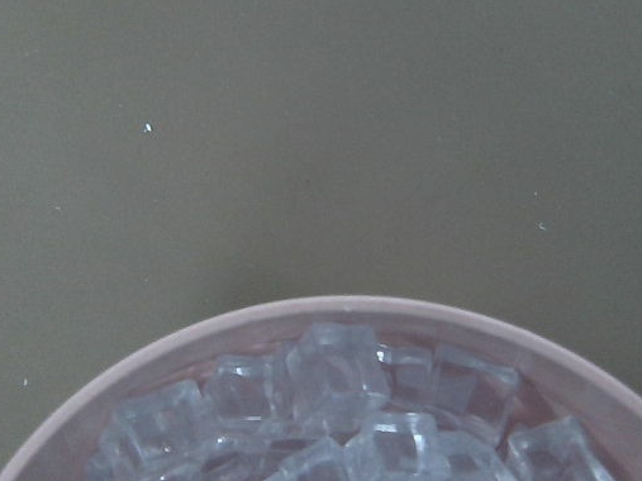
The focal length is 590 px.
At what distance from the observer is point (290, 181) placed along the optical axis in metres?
0.232

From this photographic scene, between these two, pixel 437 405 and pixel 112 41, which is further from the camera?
pixel 112 41

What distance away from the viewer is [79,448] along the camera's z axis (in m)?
0.143

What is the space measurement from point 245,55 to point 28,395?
0.161 m

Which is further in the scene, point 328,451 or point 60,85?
point 60,85

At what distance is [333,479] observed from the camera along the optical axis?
14.2cm

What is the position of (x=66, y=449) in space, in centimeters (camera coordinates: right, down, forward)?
(-6.2, 5.1, 14.5)

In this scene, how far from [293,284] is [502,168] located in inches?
3.64

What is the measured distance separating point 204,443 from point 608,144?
0.182m

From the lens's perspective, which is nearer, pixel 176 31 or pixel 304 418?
pixel 304 418

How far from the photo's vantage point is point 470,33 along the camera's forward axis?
9.05 inches

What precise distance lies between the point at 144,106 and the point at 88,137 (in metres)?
0.026

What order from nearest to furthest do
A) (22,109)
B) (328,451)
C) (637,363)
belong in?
(328,451), (637,363), (22,109)

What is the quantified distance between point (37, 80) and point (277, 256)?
4.78 inches

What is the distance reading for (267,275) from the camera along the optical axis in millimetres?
231

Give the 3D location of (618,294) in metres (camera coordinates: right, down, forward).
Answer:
(0.113, 0.020, 0.222)

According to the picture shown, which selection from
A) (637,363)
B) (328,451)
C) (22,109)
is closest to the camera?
(328,451)

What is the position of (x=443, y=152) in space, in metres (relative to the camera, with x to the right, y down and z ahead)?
(0.048, -0.034, 0.229)

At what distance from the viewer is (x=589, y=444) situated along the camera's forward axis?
147 millimetres

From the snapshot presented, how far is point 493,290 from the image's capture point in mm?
225

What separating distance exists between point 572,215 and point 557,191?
0.011m

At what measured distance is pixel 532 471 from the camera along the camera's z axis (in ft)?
0.474

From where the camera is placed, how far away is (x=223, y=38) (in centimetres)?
23.7
